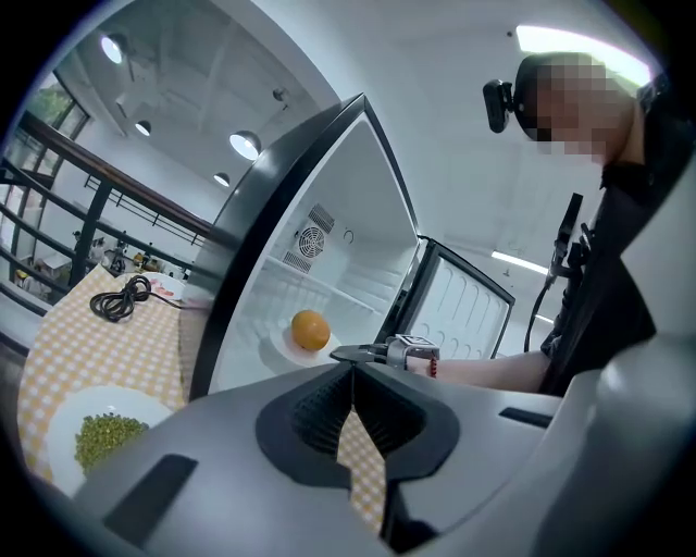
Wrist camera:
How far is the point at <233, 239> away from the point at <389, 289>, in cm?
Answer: about 40.8cm
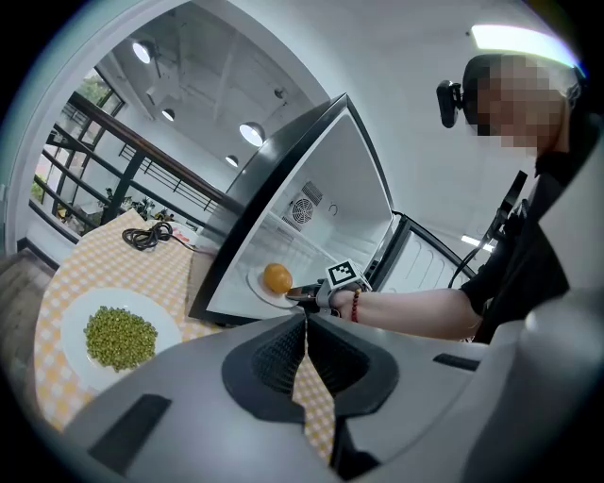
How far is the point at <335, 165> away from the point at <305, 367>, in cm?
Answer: about 50.6cm
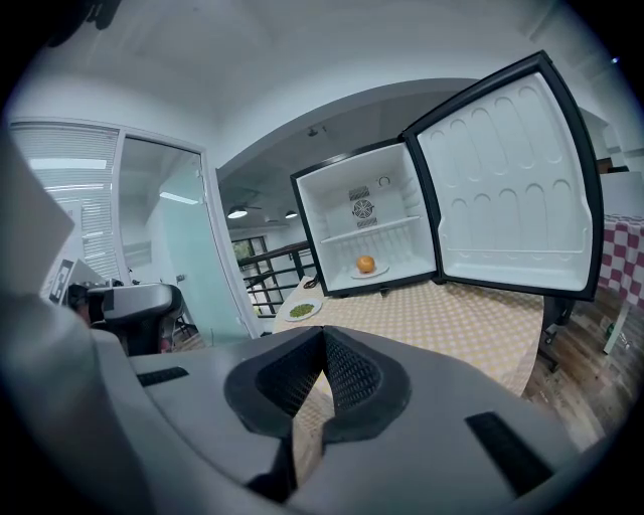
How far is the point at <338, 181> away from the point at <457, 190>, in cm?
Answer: about 43.4cm
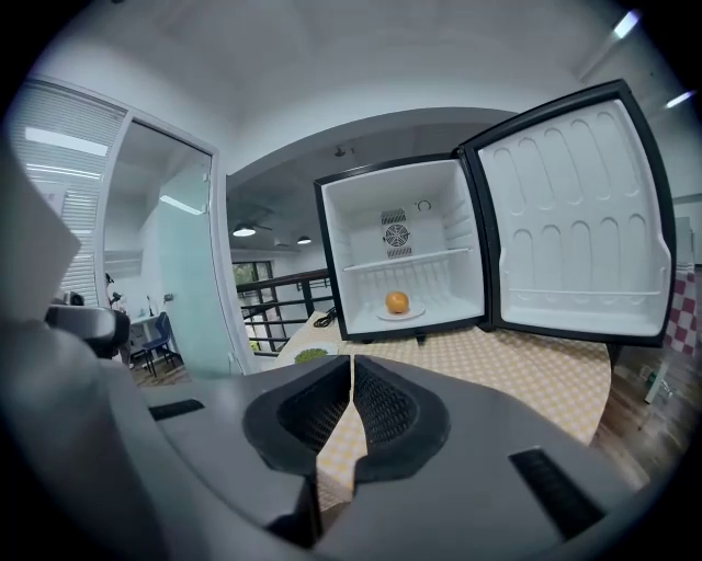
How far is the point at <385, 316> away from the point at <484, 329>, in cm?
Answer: about 28.9cm
